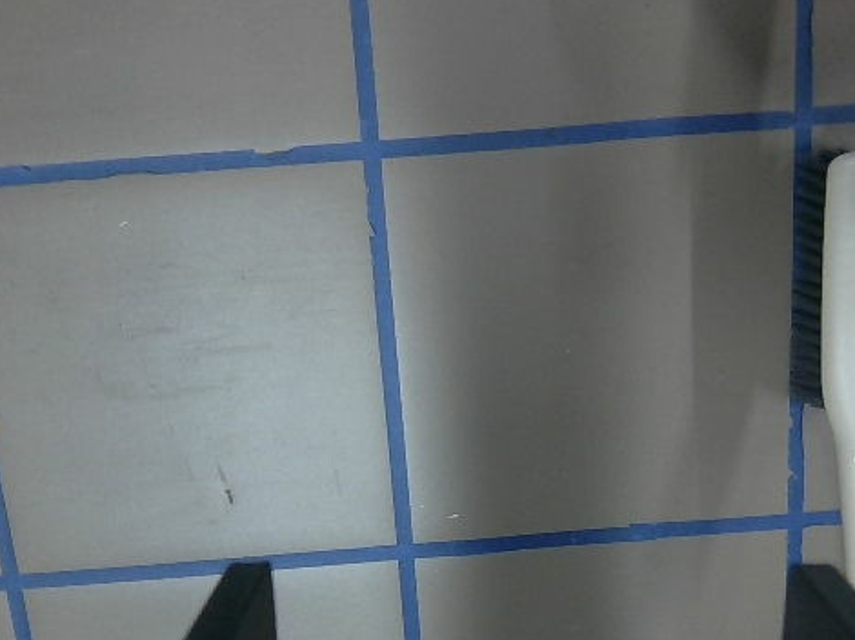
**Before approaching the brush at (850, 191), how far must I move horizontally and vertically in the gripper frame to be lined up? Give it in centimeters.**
17.4 centimeters right; 7.5 centimeters up

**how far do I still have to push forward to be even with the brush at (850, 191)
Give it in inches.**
11.5 inches

